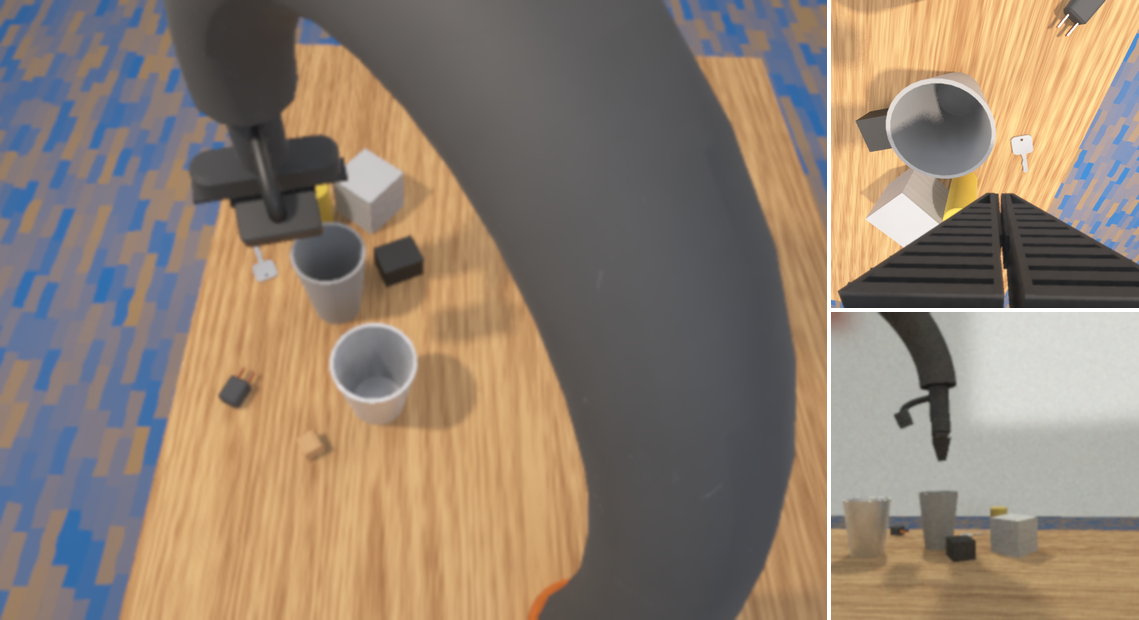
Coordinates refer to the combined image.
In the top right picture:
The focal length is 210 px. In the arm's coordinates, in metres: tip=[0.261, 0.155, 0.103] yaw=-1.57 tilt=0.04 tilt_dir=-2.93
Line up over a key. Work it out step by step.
Key: pixel (1022, 148)
Spot straight below the gripper: (993, 144)
Offset right in the picture: about 0.043 m
Offset up in the picture: about -0.060 m
Picture right, in the arm's axes = (cos(yaw), sin(yaw)) = (cos(-1.57), sin(-1.57)) = (0.001, -1.000)
Picture up, in the arm's axes = (-sin(yaw), cos(yaw)) = (1.000, 0.001)
Move = offset right * picture right + offset up * picture up = 0.043 * (0.001, -1.000) + (-0.060) * (1.000, 0.001) = (-0.060, -0.043) m
New position = tip + move = (0.261, 0.155) + (-0.060, -0.043) = (0.201, 0.112) m
Distance to move = sqrt((-0.060)^2 + (-0.043)^2) = 0.074 m
Lined up before moving (within 0.02 m)? 0.074 >= 0.02, so no
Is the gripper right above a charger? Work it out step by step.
Charger: pixel (1083, 5)
Spot straight below the gripper: (993, 144)
Offset right in the picture: about 0.083 m
Offset up in the picture: about 0.097 m
Picture right, in the arm's axes = (cos(yaw), sin(yaw)) = (cos(-1.57), sin(-1.57)) = (0.001, -1.000)
Picture up, in the arm's axes = (-sin(yaw), cos(yaw)) = (1.000, 0.001)
Move = offset right * picture right + offset up * picture up = 0.083 * (0.001, -1.000) + 0.097 * (1.000, 0.001) = (0.097, -0.083) m
New position = tip + move = (0.261, 0.155) + (0.097, -0.083) = (0.358, 0.072) m
Distance to move = sqrt(0.097^2 + (-0.083)^2) = 0.128 m
Lined up (within 0.02 m)? 0.128 >= 0.02, so no
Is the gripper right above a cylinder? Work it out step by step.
Cylinder: pixel (960, 194)
Spot straight below the gripper: (993, 144)
Offset right in the picture: about -0.033 m
Offset up in the picture: about -0.096 m
Picture right, in the arm's axes = (cos(yaw), sin(yaw)) = (cos(-1.57), sin(-1.57)) = (0.001, -1.000)
Picture up, in the arm's axes = (-sin(yaw), cos(yaw)) = (1.000, 0.001)
Move = offset right * picture right + offset up * picture up = -0.033 * (0.001, -1.000) + (-0.096) * (1.000, 0.001) = (-0.096, 0.033) m
New position = tip + move = (0.261, 0.155) + (-0.096, 0.033) = (0.165, 0.188) m
Distance to move = sqrt((-0.096)^2 + 0.033^2) = 0.102 m
Lined up (within 0.02 m)? 0.102 >= 0.02, so no
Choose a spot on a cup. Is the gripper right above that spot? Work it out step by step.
Cup: pixel (941, 126)
Spot straight below the gripper: (993, 144)
Offset right in the picture: about -0.052 m
Offset up in the picture: about -0.016 m, ignoring height (the point only appears above the landing spot because of the viewpoint)
Picture right, in the arm's axes = (cos(yaw), sin(yaw)) = (cos(-1.57), sin(-1.57)) = (0.001, -1.000)
Picture up, in the arm's axes = (-sin(yaw), cos(yaw)) = (1.000, 0.001)
Move = offset right * picture right + offset up * picture up = -0.052 * (0.001, -1.000) + (-0.016) * (1.000, 0.001) = (-0.016, 0.052) m
New position = tip + move = (0.261, 0.155) + (-0.016, 0.052) = (0.245, 0.207) m
Distance to move = sqrt((-0.016)^2 + 0.052^2) = 0.054 m
Lined up (within 0.02 m)? 0.054 >= 0.02, so no
